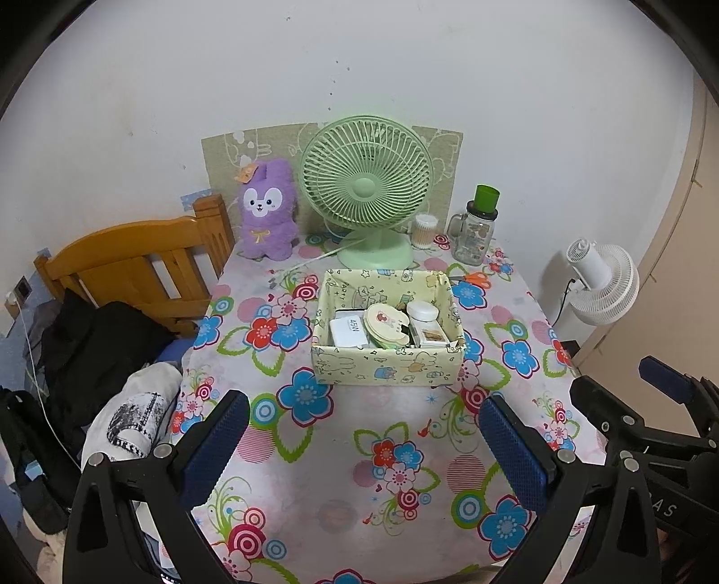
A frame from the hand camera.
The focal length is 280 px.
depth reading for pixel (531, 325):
19.4 inches.
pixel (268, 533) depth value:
9.8 inches.
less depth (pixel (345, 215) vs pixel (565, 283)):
Pixel (345, 215).
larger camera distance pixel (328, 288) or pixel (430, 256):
Pixel (430, 256).
